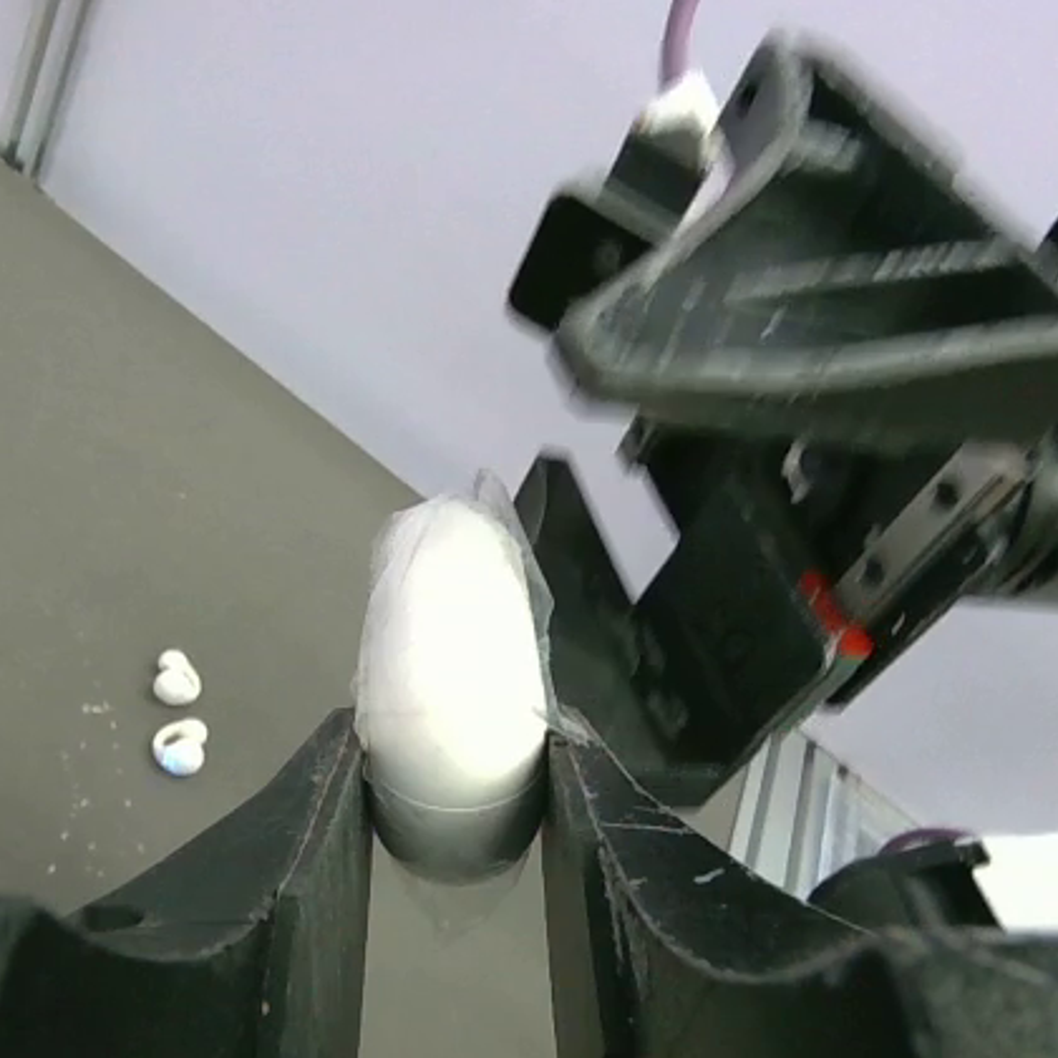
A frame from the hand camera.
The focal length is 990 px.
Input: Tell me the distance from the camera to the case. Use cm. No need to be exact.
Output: approx. 13 cm
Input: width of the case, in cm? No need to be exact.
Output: approx. 3 cm
